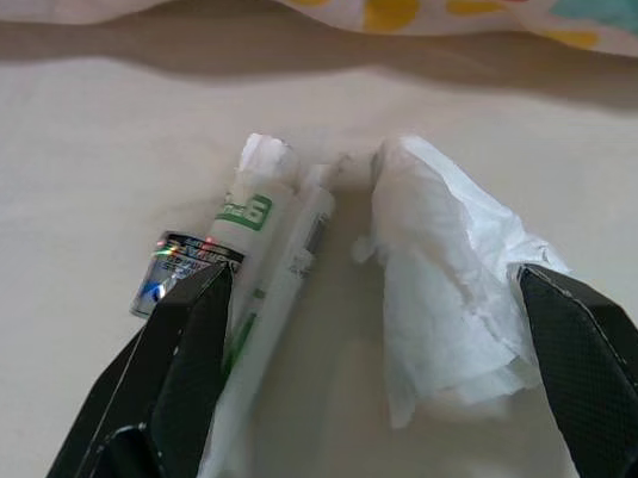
<question>How far is the crumpled white tissue @ (445, 283) from me, looking through this camera? Give it in centimetres. A rough figure will do.</question>
<answer>10</answer>
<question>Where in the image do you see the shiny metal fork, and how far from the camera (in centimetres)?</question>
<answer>no shiny metal fork in this image</answer>
<question>What distance separates the spot at pixel (315, 95) from the spot at pixel (450, 374)? Give it in centimetres. A rough figure will do.</question>
<answer>10</answer>
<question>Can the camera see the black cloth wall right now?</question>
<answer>no</answer>
